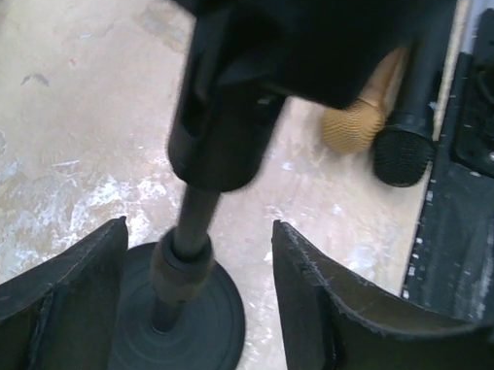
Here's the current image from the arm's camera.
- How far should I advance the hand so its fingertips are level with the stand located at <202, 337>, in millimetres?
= 15
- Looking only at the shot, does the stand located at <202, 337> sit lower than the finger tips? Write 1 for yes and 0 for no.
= 1
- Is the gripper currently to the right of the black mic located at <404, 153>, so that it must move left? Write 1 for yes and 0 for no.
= 0
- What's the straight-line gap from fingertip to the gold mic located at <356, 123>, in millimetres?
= 221
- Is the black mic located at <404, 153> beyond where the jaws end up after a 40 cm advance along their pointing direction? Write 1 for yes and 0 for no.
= 0
